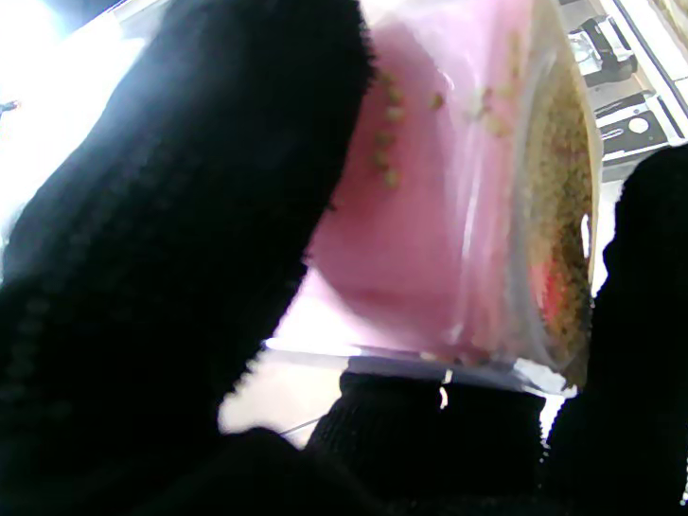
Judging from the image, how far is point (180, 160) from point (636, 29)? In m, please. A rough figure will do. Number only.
0.70
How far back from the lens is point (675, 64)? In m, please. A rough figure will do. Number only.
0.53
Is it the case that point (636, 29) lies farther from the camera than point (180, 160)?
Yes.
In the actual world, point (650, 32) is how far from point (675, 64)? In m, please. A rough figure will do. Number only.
0.06
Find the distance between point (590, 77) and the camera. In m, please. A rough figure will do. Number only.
0.58
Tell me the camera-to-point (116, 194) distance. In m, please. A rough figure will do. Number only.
0.06
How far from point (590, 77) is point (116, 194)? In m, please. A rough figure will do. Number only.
0.65
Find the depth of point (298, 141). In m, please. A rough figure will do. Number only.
0.06
